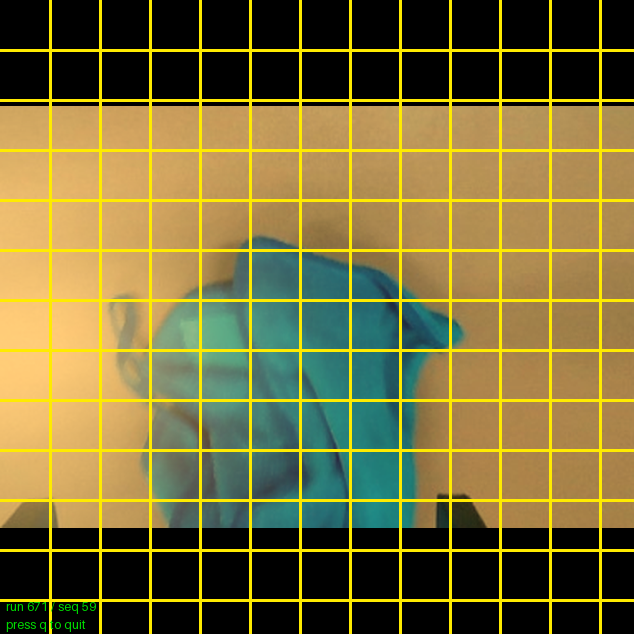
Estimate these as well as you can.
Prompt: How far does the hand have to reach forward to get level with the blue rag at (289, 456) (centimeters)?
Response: 9.7

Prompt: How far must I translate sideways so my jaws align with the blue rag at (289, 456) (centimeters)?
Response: 1.1 right

